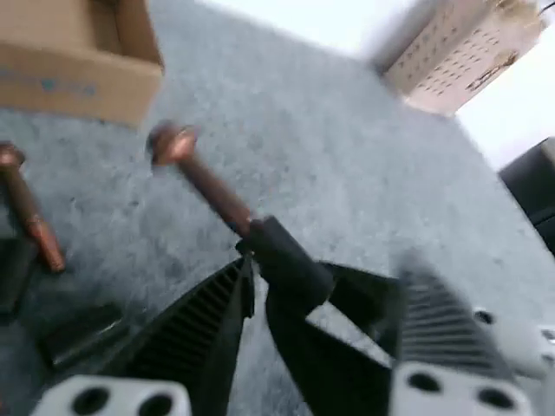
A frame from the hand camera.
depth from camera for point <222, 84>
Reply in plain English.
The depth of point <222, 84> is 36 cm.
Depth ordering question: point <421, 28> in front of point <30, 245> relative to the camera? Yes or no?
no
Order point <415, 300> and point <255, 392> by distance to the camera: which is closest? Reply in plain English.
Between point <415, 300> and point <255, 392>, the one more in the foreground is point <415, 300>.
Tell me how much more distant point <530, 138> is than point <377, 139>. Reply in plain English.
The front-to-back separation from point <377, 139> back to point <530, 138> is 49 cm.
